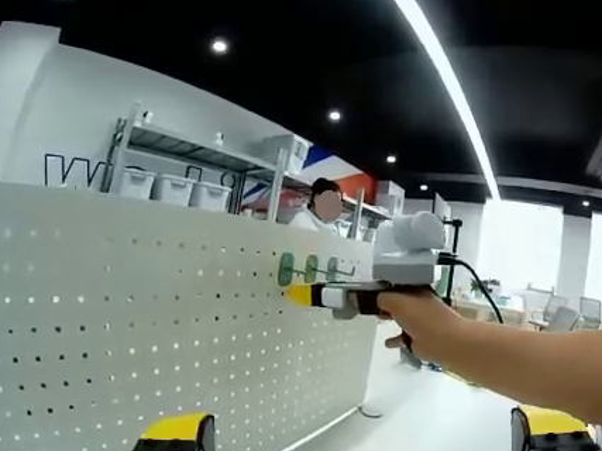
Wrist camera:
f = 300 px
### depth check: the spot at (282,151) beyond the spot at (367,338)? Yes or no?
yes

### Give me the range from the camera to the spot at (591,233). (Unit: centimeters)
approximately 356 cm

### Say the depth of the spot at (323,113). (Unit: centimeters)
approximately 378 cm

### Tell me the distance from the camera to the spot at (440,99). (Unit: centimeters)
approximately 291 cm

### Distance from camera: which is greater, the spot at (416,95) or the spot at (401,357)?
the spot at (416,95)

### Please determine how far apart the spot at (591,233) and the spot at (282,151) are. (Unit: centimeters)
approximately 553 cm

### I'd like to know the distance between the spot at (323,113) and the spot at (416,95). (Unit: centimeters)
approximately 126 cm

